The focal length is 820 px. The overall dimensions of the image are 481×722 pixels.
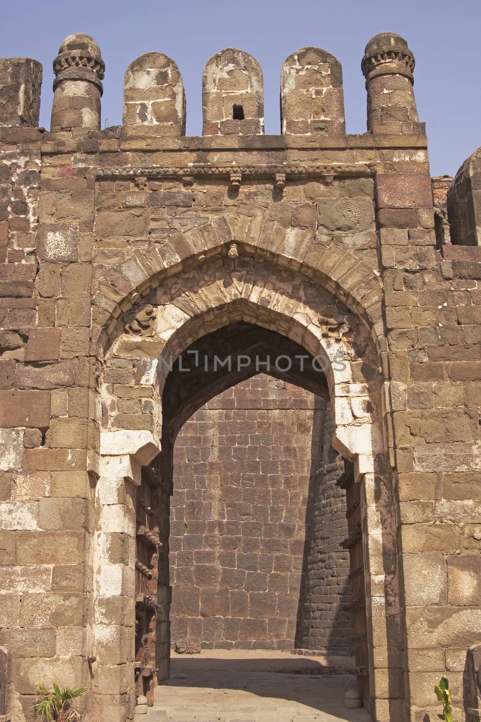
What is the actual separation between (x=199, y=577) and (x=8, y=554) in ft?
26.7

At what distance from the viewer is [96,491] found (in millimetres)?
6273

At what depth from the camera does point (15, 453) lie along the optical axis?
607 cm

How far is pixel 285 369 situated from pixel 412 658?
12.8 ft

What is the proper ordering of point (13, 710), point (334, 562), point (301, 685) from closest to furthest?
point (13, 710)
point (301, 685)
point (334, 562)

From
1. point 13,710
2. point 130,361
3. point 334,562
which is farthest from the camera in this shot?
point 334,562

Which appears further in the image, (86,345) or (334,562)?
(334,562)

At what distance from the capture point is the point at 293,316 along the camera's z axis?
6.73 metres

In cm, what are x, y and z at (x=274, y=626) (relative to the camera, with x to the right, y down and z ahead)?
(56, 438, 1347)

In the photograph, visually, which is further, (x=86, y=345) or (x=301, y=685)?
(x=301, y=685)

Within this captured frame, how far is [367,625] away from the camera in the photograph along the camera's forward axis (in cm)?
622

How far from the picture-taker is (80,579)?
581cm

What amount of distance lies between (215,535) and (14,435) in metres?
8.33

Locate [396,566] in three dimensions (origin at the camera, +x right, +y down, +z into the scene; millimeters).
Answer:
(1150, 1514, 6023)

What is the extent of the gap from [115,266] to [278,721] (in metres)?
3.75

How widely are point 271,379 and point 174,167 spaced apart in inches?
341

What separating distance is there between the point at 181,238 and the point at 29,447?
2052 mm

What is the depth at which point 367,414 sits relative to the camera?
6.42m

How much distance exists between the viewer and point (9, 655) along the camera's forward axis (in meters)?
5.64

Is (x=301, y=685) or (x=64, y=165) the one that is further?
(x=301, y=685)

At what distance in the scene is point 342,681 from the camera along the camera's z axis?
8805 mm

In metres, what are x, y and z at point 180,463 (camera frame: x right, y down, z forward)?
(-1.07, 1.83, 14.55)

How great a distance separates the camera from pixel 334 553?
13.3 meters
